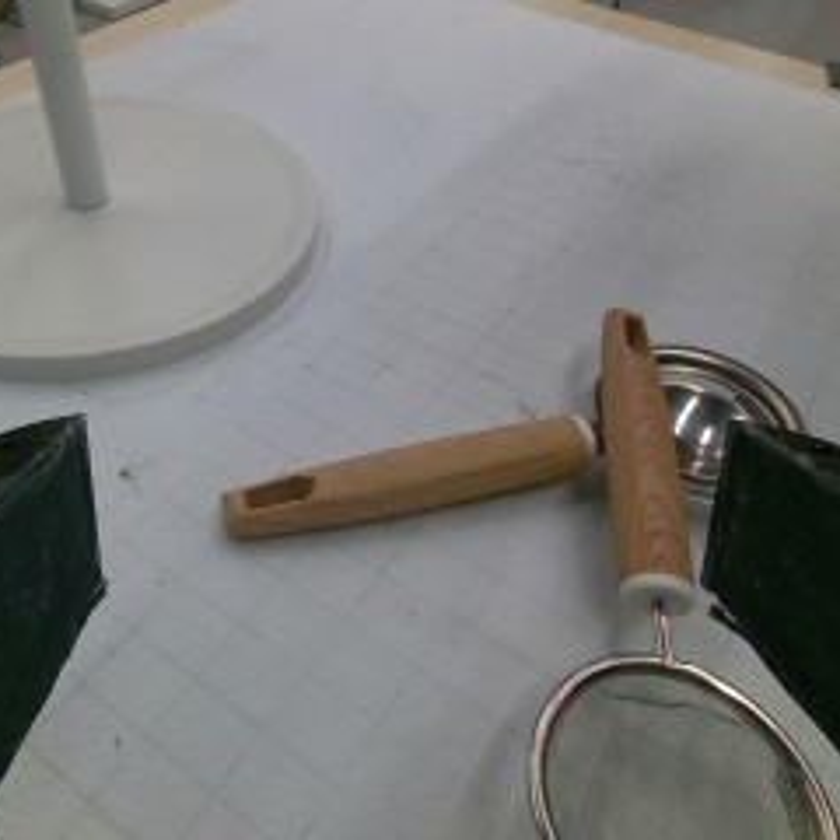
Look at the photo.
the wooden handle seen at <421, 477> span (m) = 0.122
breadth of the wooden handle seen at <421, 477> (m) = 0.019
